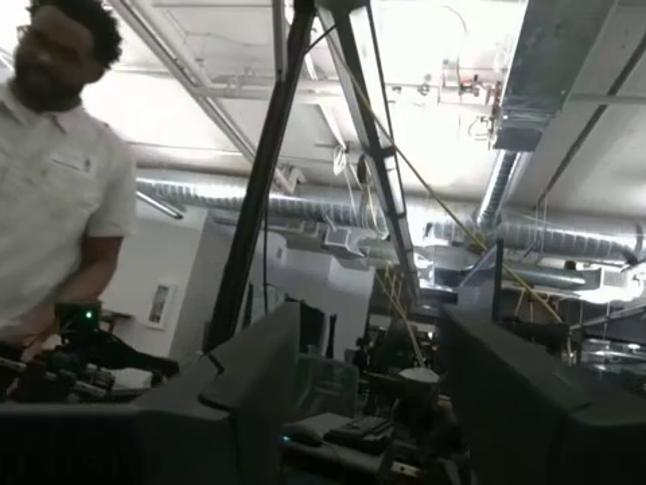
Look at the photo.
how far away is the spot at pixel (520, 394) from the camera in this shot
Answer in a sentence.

Relative to the camera, the spot at pixel (520, 394) sits at a depth of 0.07 m.

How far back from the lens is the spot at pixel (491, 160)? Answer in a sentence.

By my estimate, the spot at pixel (491, 160) is 3.55 m from the camera.

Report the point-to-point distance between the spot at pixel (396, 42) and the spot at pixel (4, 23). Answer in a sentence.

The real-world distance between the spot at pixel (396, 42) and the spot at pixel (4, 23) is approximately 2.83 m.

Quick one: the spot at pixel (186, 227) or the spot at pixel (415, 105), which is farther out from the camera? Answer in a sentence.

Given the spot at pixel (415, 105) and the spot at pixel (186, 227), the farther one from the lens is the spot at pixel (186, 227).

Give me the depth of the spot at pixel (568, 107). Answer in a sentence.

In this image, the depth of the spot at pixel (568, 107) is roughly 2.86 m.

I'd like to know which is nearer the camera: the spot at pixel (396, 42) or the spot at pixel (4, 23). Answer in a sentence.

Between the spot at pixel (4, 23) and the spot at pixel (396, 42), the nearer to the camera turns out to be the spot at pixel (396, 42).

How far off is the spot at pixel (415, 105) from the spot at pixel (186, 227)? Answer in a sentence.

Measured point to point, the spot at pixel (186, 227) and the spot at pixel (415, 105) are 3.88 m apart.

